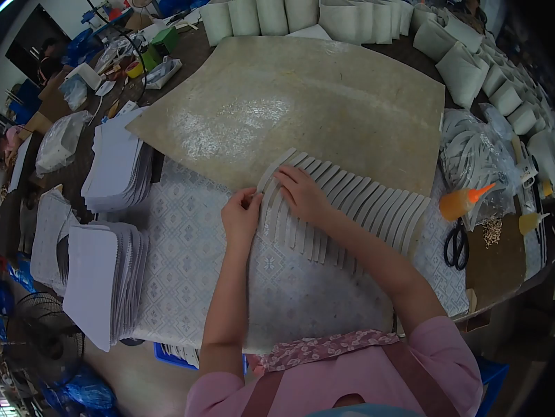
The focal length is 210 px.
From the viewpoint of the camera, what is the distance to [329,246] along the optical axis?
0.44 meters

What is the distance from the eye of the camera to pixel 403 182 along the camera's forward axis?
460mm

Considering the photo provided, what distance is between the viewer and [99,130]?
44.5cm

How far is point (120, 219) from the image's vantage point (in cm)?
51.0

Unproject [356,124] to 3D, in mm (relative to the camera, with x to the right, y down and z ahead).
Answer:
(206, -213, 493)

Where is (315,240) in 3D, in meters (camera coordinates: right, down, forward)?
(0.081, 0.067, 0.447)

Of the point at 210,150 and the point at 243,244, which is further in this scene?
the point at 210,150

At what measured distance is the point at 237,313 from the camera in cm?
37.7

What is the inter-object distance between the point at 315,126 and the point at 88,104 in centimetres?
112.7

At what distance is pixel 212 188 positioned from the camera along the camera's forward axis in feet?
1.63

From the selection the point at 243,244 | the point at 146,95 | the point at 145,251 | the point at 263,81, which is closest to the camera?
the point at 243,244

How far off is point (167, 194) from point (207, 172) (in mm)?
128

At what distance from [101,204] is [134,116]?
26.4 cm

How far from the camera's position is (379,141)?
1.574 feet

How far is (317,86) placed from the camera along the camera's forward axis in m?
0.52

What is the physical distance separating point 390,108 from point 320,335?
576 mm

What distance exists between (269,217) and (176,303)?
0.974 feet

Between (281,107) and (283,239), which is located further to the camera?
(281,107)

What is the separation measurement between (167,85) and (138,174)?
1.465 ft

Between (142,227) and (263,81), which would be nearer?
(142,227)

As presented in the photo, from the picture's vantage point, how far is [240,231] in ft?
1.30

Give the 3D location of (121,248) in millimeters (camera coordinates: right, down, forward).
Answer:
(-318, 82, 348)

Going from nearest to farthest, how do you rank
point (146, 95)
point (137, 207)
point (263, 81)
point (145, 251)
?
point (145, 251) → point (137, 207) → point (263, 81) → point (146, 95)
